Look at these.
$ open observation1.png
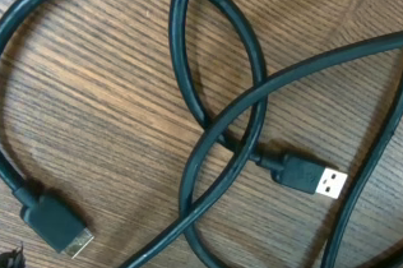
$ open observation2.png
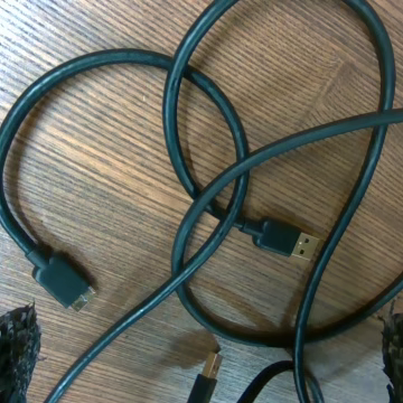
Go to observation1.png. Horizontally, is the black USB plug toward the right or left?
left

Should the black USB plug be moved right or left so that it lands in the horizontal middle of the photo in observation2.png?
right

